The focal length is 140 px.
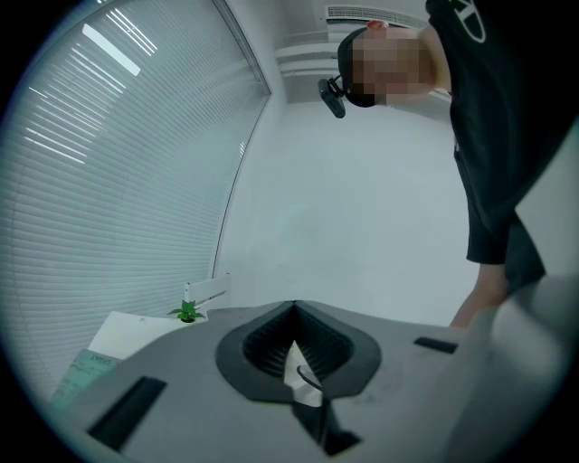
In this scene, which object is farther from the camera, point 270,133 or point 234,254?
point 270,133

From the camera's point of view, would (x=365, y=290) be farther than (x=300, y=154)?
No

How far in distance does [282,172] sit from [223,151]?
0.497 metres

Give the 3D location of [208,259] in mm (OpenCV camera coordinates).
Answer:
(-466, 164, 706)

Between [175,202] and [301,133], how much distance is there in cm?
112.8

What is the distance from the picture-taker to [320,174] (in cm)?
97.3

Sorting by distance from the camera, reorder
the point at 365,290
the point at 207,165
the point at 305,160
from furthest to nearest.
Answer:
the point at 305,160
the point at 365,290
the point at 207,165

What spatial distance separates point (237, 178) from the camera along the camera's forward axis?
80.8cm

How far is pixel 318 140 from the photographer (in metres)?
1.017

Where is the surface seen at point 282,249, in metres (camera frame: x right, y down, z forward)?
(-0.052, 0.126, 0.967)

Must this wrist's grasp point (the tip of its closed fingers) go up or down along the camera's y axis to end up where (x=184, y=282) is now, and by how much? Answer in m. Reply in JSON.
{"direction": "down", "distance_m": 0.202}

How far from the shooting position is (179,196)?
491mm

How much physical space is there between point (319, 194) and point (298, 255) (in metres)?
0.461

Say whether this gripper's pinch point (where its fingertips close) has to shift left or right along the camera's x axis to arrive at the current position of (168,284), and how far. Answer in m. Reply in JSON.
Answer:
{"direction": "left", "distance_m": 0.557}

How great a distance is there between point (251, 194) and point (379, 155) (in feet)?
3.429

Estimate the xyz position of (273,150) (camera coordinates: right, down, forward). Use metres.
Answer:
(-0.144, -0.720, 1.102)

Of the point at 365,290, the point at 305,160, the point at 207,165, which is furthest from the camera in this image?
the point at 305,160

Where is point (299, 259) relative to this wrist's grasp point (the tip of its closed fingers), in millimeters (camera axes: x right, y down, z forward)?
(61, 138, 819)

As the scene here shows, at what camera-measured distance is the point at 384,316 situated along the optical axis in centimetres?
74.0

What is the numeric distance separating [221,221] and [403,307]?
1326mm

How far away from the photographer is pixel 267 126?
966 mm

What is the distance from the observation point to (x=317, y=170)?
0.982 meters

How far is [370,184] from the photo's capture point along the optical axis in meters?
0.875

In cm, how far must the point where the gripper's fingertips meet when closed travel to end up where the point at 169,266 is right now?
66.6

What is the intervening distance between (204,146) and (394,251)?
1.280 metres

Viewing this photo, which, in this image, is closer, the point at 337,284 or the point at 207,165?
the point at 207,165

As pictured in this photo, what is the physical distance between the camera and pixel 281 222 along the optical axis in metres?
0.994
